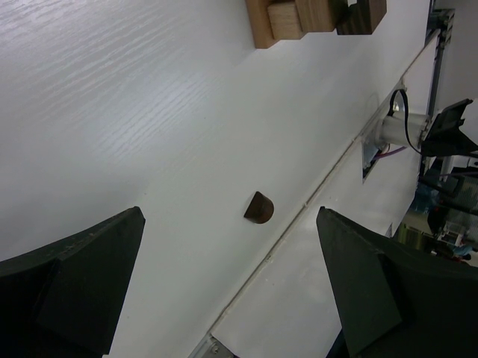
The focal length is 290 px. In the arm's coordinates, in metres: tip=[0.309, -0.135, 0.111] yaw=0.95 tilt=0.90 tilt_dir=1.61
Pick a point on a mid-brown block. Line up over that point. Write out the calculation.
Mid-brown block: pixel (286, 25)
Where the gripper would land: (130, 167)
Error right in the picture ~ 0.143 m
Error up in the picture ~ 0.105 m
Picture right, in the arm's axes = (cos(yaw), sin(yaw)) = (cos(0.95), sin(0.95)) = (0.582, 0.813)
Picture up, in the arm's axes = (-sin(yaw), cos(yaw)) = (-0.813, 0.582)
Move = error right * picture right + error up * picture up = 0.143 * (0.582, 0.813) + 0.105 * (-0.813, 0.582) = (-0.002, 0.177) m
New position = tip + move = (0.309, -0.135) + (-0.002, 0.177) = (0.307, 0.042) m
Distance to move = sqrt((-0.002)**2 + 0.177**2) = 0.177 m
Lined up before the move (within 0.02 m)? 0.177 >= 0.02, so no
